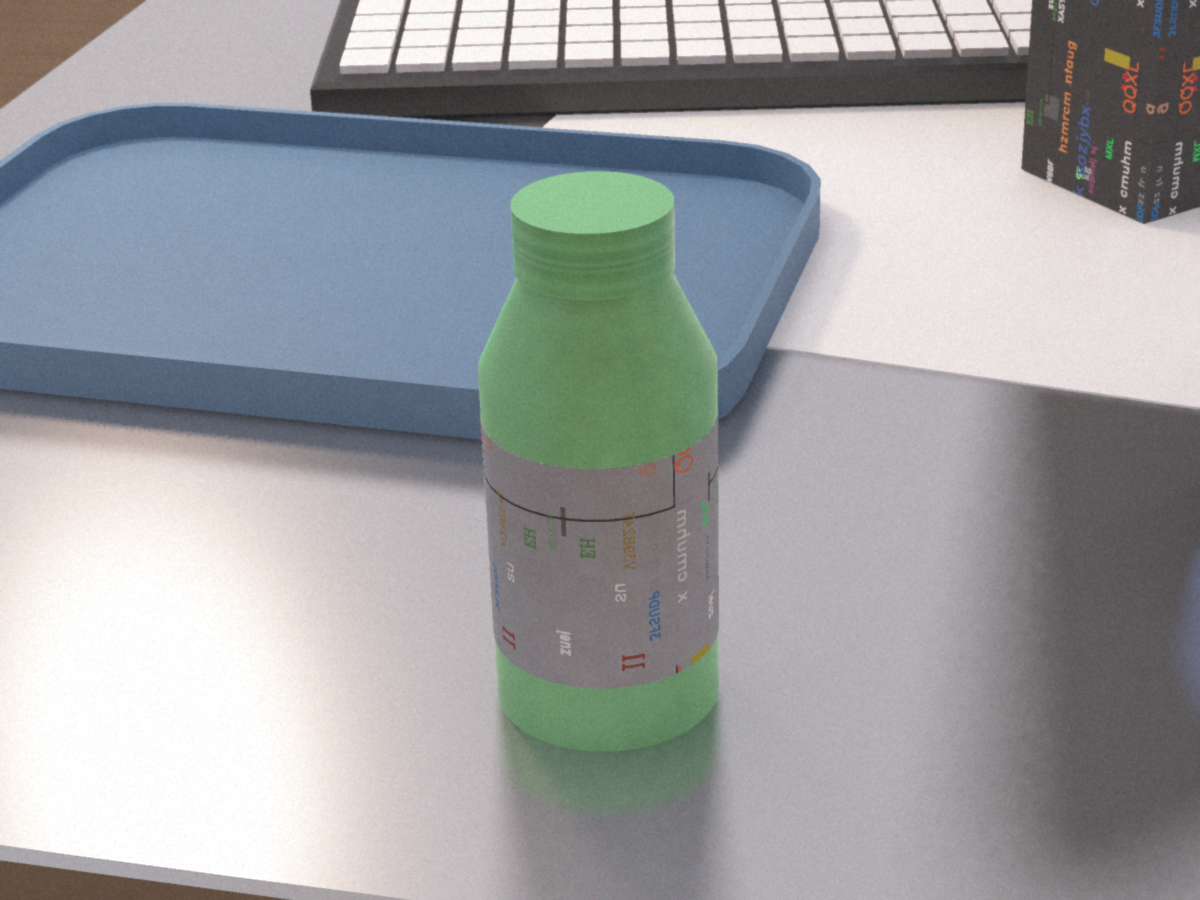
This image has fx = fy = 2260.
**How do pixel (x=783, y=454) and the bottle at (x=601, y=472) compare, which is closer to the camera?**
bottle at (x=601, y=472)

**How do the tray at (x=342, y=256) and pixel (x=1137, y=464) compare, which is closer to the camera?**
pixel (x=1137, y=464)

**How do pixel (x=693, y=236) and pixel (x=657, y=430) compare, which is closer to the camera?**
pixel (x=657, y=430)

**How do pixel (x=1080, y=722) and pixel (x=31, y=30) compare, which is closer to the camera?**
pixel (x=1080, y=722)

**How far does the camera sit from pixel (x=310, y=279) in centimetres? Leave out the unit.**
64.0

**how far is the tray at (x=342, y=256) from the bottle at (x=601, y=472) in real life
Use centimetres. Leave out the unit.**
25.8

